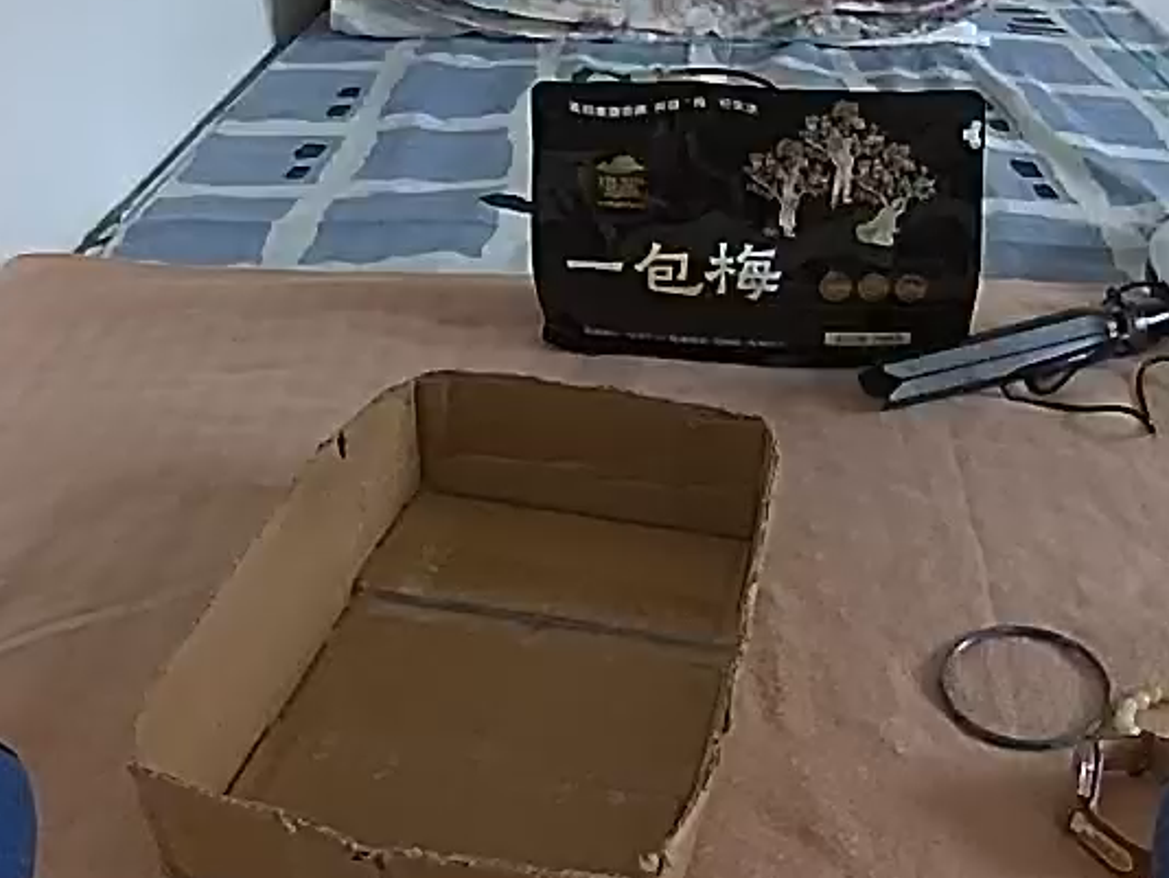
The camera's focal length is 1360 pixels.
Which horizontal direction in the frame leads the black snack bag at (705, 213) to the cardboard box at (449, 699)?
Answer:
left
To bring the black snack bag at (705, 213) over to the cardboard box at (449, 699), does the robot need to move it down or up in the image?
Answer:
down
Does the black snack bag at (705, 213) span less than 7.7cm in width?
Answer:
No.
